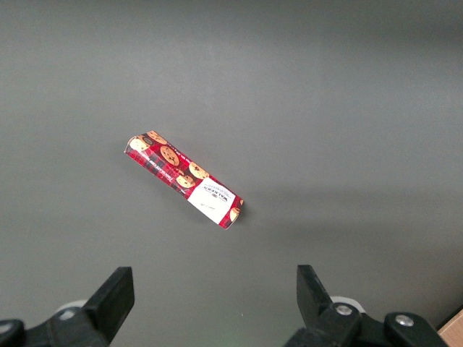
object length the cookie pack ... 9.5 inches
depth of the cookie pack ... 19.9 inches
